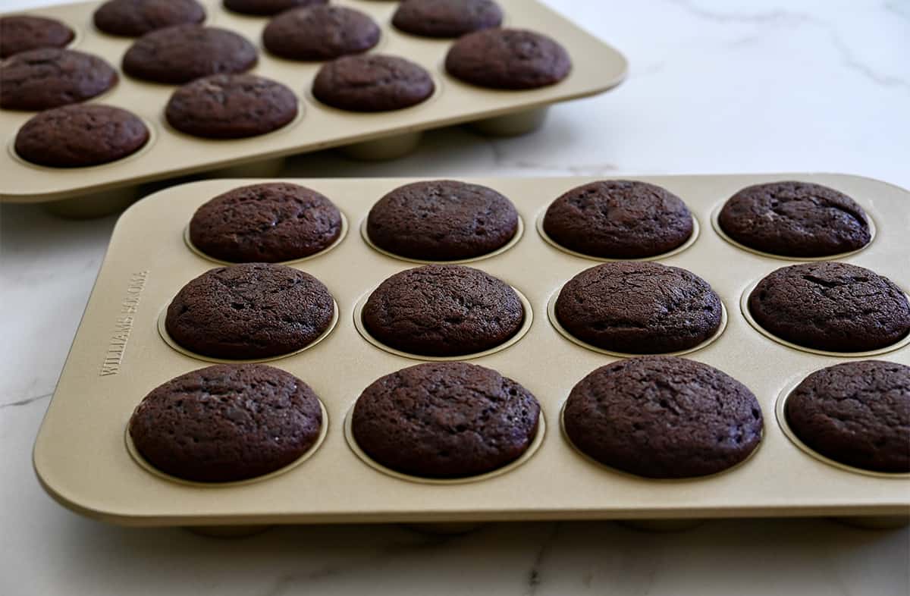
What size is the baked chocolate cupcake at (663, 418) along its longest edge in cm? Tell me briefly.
The actual length of the baked chocolate cupcake at (663, 418) is close to 6.9 cm.
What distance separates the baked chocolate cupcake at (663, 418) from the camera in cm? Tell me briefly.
The baked chocolate cupcake at (663, 418) sits 53.5 cm from the camera.
